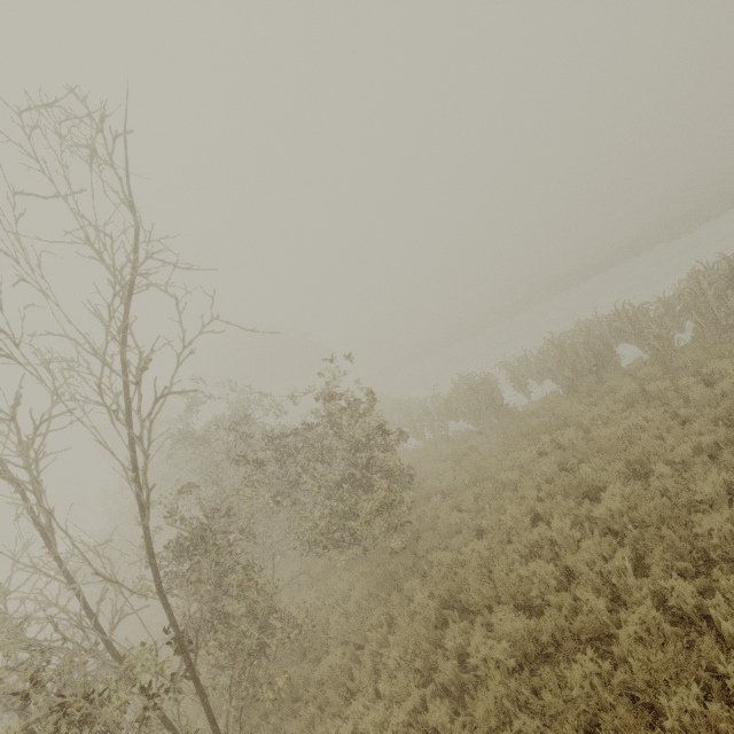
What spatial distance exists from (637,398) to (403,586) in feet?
25.3

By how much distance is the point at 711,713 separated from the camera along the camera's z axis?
139 inches

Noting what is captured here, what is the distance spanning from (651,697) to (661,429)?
18.3 ft

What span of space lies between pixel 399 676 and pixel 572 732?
8.62 feet

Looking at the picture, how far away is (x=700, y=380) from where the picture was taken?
28.7 feet

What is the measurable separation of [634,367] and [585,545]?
7494 millimetres

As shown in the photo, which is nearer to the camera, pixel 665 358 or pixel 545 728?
pixel 545 728

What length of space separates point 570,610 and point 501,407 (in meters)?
8.64

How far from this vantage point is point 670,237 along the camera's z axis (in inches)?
1117

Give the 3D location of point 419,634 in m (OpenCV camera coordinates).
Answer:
(0.90, 4.61, 6.32)

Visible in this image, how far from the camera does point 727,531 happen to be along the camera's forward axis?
4.98m

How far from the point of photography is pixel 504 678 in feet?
15.4

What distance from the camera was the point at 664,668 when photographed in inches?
152

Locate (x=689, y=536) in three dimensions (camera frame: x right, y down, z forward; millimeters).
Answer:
(4715, 2470, 5359)

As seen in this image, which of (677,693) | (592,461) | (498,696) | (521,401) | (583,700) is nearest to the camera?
(677,693)

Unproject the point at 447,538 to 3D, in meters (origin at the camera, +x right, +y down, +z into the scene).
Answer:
(1.97, 4.18, 8.95)

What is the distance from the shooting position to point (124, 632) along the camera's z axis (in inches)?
610

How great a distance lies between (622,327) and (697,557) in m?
11.0

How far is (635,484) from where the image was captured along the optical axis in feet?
21.9

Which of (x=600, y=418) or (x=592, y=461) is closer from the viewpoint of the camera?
(x=592, y=461)

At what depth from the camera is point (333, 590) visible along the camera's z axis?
9.68 meters

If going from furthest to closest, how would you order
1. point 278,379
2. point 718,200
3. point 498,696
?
1. point 278,379
2. point 718,200
3. point 498,696

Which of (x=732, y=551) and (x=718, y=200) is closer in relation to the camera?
(x=732, y=551)
